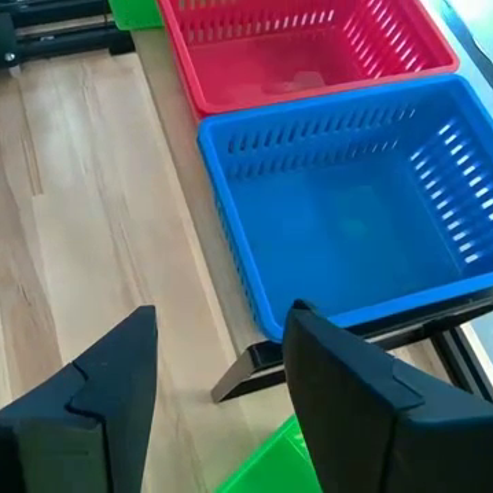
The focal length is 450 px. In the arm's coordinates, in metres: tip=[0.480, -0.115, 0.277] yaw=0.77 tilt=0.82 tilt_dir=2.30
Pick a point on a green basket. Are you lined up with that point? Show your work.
Green basket: at (278, 467)
Going straight down, the gripper lands at: (180, 422)
Error right in the picture: about 0.078 m
Error up in the picture: about -0.033 m
Picture right, in the arm's axes = (cos(yaw), sin(yaw)) = (cos(0.77), sin(0.77)) = (0.718, 0.696)
Picture up, in the arm's axes = (-sin(yaw), cos(yaw)) = (-0.696, 0.718)
Move = error right * picture right + error up * picture up = 0.078 * (0.718, 0.696) + (-0.033) * (-0.696, 0.718) = (0.079, 0.031) m
Goal = tip + move = (0.480, -0.115) + (0.079, 0.031) = (0.559, -0.084) m
Distance to move = sqrt(0.079^2 + 0.031^2) = 0.085 m
Lined up (within 0.02 m)? 0.085 >= 0.02, so no
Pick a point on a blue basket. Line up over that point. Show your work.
Blue basket: at (387, 216)
Going straight down, the gripper lands at: (180, 422)
Error right in the picture: about 0.184 m
Error up in the picture: about 0.171 m
Picture right, in the arm's axes = (cos(yaw), sin(yaw)) = (cos(0.77), sin(0.77)) = (0.718, 0.696)
Picture up, in the arm's axes = (-sin(yaw), cos(yaw)) = (-0.696, 0.718)
Move = error right * picture right + error up * picture up = 0.184 * (0.718, 0.696) + 0.171 * (-0.696, 0.718) = (0.013, 0.251) m
Goal = tip + move = (0.480, -0.115) + (0.013, 0.251) = (0.493, 0.136) m
Distance to move = sqrt(0.013^2 + 0.251^2) = 0.251 m
Lined up before the move (within 0.02 m)? 0.251 >= 0.02, so no
